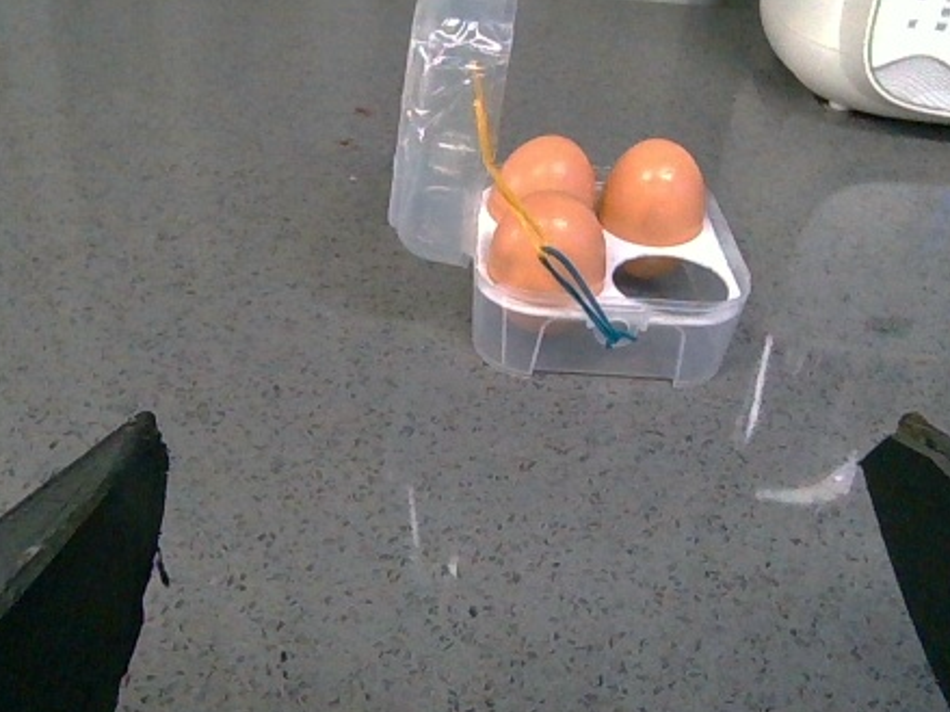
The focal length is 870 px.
The egg near (568, 223) closer than 300 mm to the fingertips? True or false? Answer: True.
